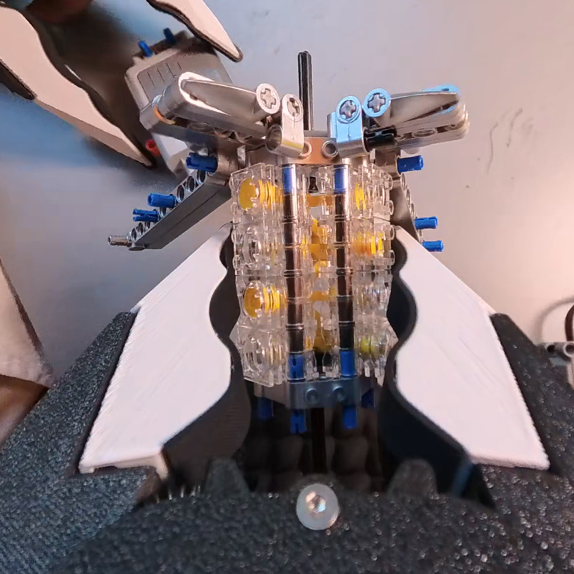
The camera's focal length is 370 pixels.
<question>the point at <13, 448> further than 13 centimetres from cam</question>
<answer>no</answer>
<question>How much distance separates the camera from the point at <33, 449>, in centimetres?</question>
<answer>7 centimetres</answer>
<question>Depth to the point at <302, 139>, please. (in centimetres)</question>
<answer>10 centimetres</answer>
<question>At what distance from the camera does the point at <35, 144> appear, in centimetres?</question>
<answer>26 centimetres</answer>
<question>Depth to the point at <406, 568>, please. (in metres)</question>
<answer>0.05 metres</answer>
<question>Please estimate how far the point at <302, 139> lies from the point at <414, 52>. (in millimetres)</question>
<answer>186 millimetres</answer>
